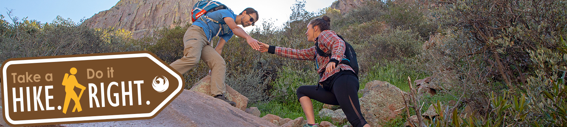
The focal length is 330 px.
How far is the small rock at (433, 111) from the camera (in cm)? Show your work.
Edges: (424, 117), (445, 105)
True size ≈ 31.7 cm
Apparent size = sqrt((445 - 424)^2 + (117 - 105)^2) = 24 px
Distance = focal length * true size / apparent size = 330 * 31.7 / 24 = 435.9 cm
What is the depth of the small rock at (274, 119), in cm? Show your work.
Edges: (265, 115), (283, 123)
True size ≈ 26.8 cm
Apparent size = sqrt((283 - 265)^2 + (123 - 115)^2) = 20 px
Distance = focal length * true size / apparent size = 330 * 26.8 / 20 = 442.2 cm
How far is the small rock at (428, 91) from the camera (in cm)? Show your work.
Edges: (417, 89), (436, 92)
True size ≈ 33.0 cm
Apparent size = sqrt((436 - 417)^2 + (92 - 89)^2) = 19 px
Distance = focal length * true size / apparent size = 330 * 33.0 / 19 = 573.2 cm
